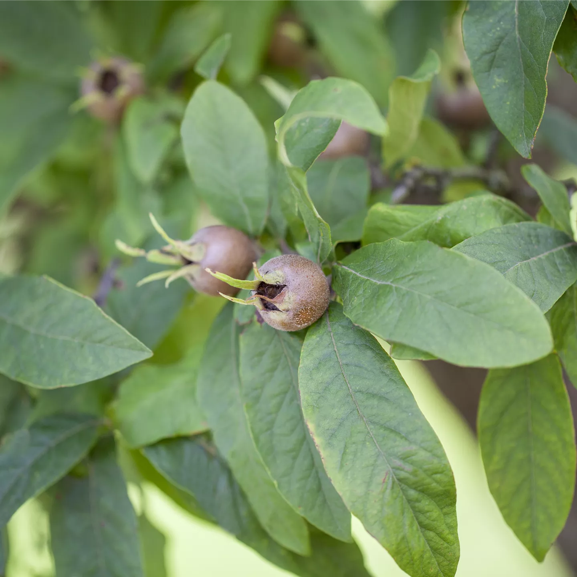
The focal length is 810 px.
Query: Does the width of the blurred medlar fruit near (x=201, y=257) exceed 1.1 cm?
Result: Yes.
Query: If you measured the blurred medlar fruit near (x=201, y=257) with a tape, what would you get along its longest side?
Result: Approx. 5.5 cm.
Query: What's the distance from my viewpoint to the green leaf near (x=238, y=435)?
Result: Approx. 32.2 cm.
